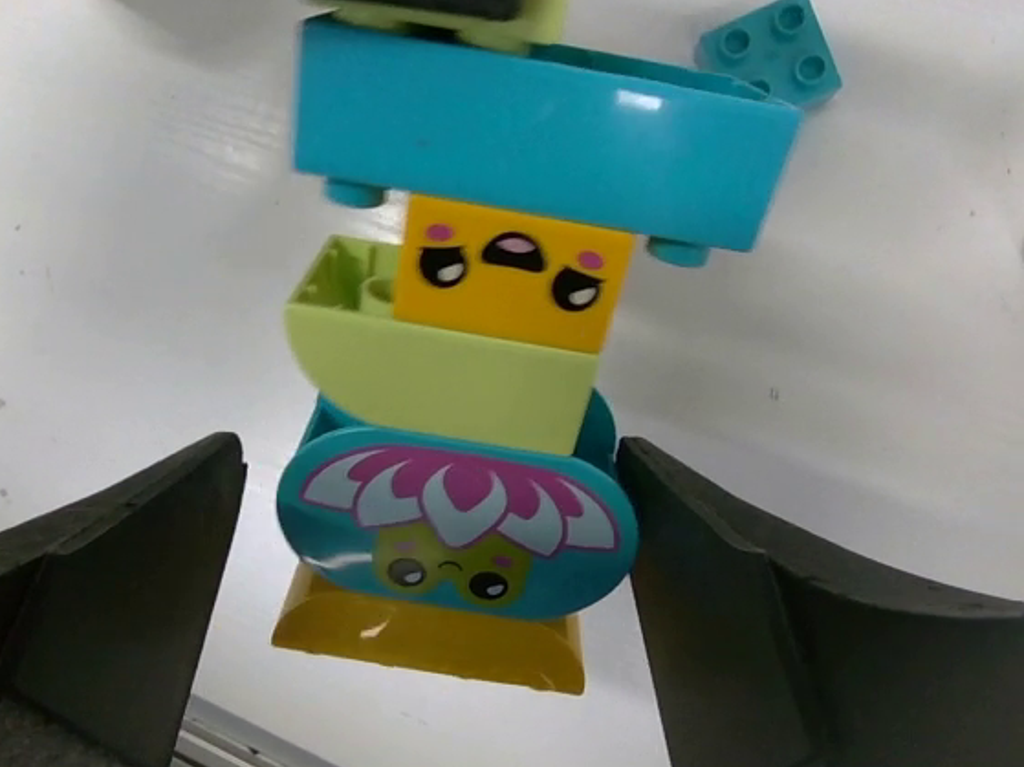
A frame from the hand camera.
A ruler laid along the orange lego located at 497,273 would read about 0.03 meters.
